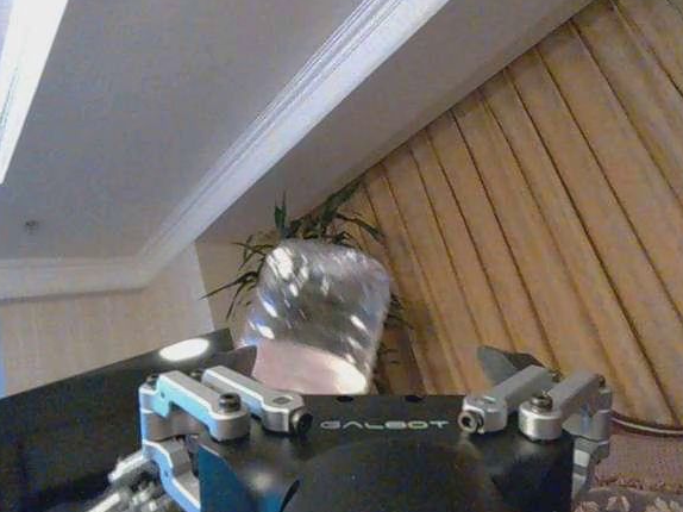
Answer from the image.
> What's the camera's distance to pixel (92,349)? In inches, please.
approximately 117.8 in
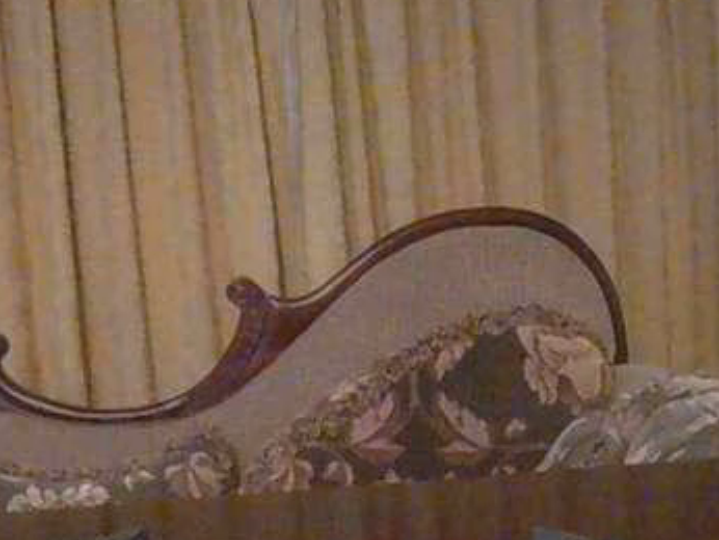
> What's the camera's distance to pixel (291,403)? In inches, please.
approximately 65.6 in
